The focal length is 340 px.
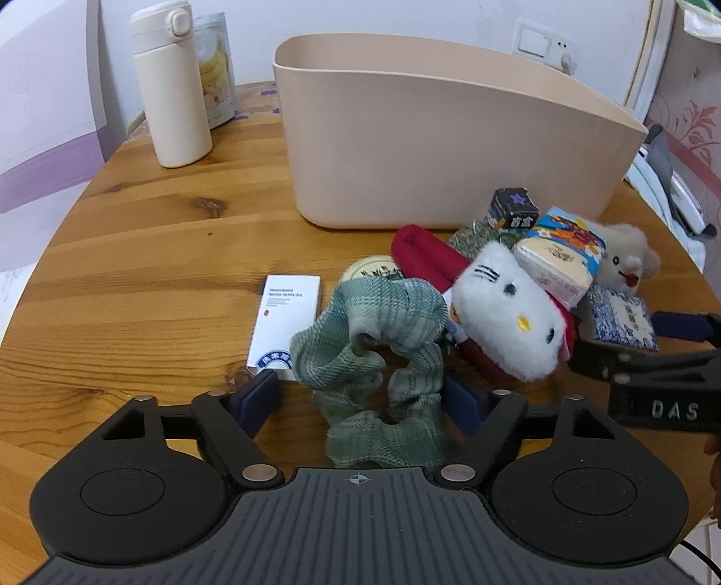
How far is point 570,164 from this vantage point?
0.606 feet

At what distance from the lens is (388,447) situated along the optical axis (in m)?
0.119

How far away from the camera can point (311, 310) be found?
0.177 meters

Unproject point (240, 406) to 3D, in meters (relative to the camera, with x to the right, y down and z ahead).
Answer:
(-0.040, 0.038, 0.105)

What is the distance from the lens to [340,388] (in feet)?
0.419

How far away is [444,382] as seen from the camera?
0.142 meters

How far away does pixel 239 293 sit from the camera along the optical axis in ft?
0.656

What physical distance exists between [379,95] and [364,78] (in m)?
0.012

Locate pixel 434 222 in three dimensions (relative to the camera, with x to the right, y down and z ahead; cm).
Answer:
(5.2, -5.0, 22.6)

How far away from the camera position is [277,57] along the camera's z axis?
0.610 ft

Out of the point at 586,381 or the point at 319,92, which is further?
the point at 586,381

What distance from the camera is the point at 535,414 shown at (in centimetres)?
8.4

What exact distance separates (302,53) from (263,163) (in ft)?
0.388

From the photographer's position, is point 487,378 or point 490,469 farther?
point 487,378

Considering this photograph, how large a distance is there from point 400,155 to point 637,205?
14.60 inches

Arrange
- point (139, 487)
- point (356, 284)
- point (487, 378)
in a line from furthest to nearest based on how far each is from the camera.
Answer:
1. point (487, 378)
2. point (356, 284)
3. point (139, 487)

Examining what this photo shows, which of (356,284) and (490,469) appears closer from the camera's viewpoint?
(490,469)

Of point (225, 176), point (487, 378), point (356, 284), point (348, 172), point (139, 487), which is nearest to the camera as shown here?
point (139, 487)

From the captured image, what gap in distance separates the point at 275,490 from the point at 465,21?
0.702 metres

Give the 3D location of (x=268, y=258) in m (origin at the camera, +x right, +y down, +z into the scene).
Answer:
(-0.061, -0.025, 0.219)

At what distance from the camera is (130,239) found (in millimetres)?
231

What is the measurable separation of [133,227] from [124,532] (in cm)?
27.6

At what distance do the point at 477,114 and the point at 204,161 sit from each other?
0.275 meters
